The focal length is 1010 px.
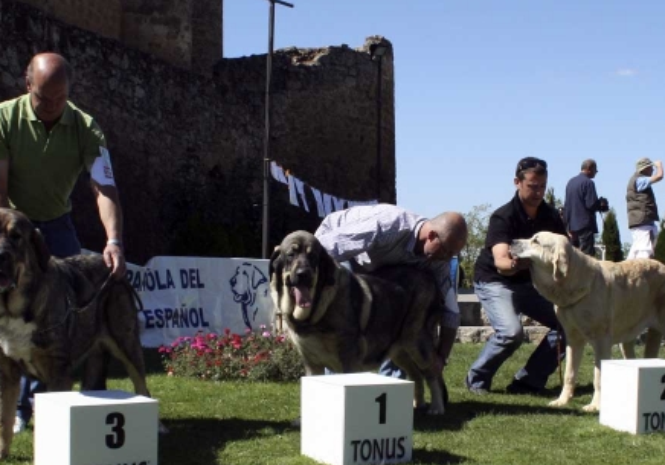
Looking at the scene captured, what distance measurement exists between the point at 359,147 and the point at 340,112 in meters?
1.44

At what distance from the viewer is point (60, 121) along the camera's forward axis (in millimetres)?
5496

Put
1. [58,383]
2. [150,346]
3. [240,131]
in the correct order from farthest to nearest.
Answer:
[240,131], [150,346], [58,383]

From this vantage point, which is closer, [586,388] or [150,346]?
[586,388]

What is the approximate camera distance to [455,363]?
9701 mm

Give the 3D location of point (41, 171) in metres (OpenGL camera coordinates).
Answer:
(-1.58, 0.33, -5.48)

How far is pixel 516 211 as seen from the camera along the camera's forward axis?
300 inches

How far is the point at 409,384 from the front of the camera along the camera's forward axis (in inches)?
196

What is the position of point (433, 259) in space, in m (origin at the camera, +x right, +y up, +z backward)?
(0.64, -0.17, -6.38)

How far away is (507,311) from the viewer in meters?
7.76

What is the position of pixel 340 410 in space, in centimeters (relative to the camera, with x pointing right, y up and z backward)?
(4, -83, -472)

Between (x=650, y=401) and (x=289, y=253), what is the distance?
224cm

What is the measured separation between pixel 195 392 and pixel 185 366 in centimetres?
122

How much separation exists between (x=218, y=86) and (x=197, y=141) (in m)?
1.66

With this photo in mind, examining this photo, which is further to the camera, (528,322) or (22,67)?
(22,67)

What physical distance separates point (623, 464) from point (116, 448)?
249 cm

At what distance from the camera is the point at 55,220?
5679mm

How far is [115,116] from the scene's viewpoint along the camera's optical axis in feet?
56.1

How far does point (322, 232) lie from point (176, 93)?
13.1m

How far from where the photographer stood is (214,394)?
7627 mm

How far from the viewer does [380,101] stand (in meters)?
29.7

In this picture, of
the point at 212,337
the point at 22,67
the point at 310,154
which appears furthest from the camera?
the point at 310,154

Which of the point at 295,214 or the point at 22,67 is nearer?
the point at 22,67
